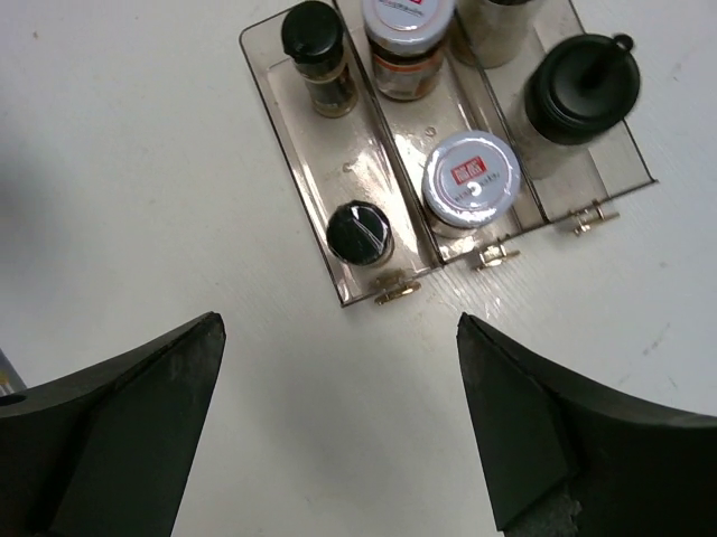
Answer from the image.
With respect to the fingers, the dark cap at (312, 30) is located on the left.
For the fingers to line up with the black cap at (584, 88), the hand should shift fourteen centimetres to the right.
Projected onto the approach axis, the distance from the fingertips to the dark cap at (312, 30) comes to twenty-one centimetres.
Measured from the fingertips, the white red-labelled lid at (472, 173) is seventeen centimetres away.
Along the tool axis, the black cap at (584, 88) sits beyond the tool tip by seventeen centimetres.
